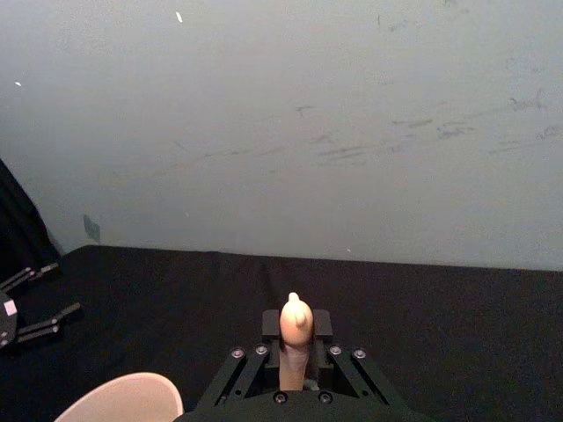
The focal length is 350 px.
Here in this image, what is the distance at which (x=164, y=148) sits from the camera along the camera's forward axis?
0.552 meters

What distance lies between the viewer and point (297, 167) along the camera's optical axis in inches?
18.00

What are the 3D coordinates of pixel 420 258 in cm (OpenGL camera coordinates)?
(18.0, -6.0, -44.2)

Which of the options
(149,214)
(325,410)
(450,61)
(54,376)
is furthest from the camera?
(149,214)

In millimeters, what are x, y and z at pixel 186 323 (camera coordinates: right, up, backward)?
(-125, -150, -462)

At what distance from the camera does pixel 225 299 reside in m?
0.483

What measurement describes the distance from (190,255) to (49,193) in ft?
1.424

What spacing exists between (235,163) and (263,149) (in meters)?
0.058

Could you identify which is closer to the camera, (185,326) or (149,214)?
(185,326)

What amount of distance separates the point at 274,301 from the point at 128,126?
36.9cm

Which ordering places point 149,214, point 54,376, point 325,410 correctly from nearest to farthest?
point 325,410, point 54,376, point 149,214

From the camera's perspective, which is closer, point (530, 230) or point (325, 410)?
point (325, 410)

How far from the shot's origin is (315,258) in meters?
0.526

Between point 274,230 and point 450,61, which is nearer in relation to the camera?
point 450,61

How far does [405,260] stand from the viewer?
0.454 meters

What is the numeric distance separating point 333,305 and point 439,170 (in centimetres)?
19.4

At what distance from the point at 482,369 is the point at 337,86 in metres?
0.307

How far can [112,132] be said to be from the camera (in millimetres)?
591

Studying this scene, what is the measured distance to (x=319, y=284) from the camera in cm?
45.4

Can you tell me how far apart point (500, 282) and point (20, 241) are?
3.356 feet

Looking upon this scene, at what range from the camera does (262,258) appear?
21.83 inches

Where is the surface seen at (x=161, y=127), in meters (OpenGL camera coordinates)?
(-0.182, 0.129, -0.532)

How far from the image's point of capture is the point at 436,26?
1.019 feet
